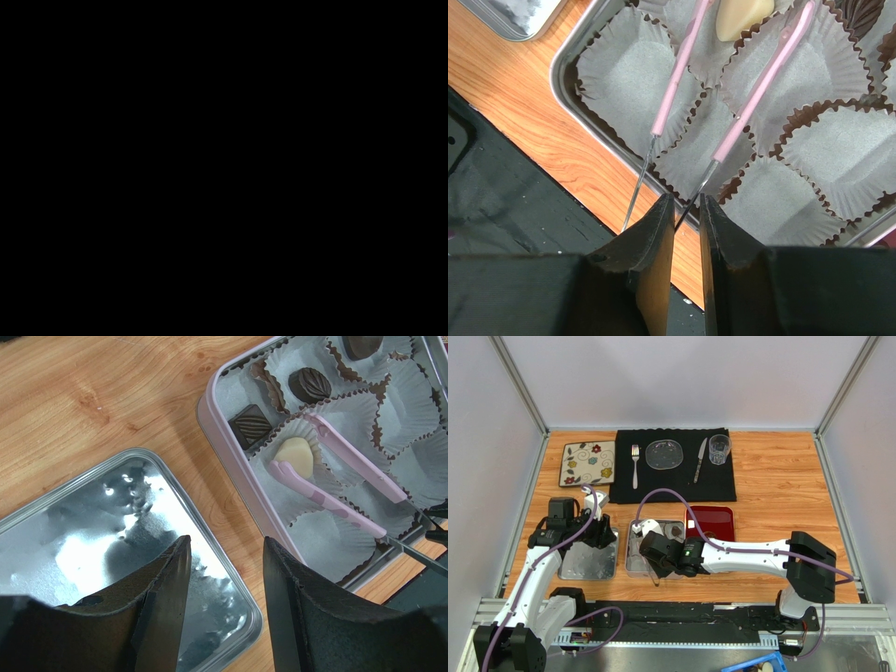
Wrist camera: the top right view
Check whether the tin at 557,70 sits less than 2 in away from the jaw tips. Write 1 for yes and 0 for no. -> 0
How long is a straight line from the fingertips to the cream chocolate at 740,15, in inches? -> The cream chocolate at 740,15 is 4.0 in away.
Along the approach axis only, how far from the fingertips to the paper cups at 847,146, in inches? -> I'd say 1.5 in.
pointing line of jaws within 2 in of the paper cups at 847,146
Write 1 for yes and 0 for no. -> 0
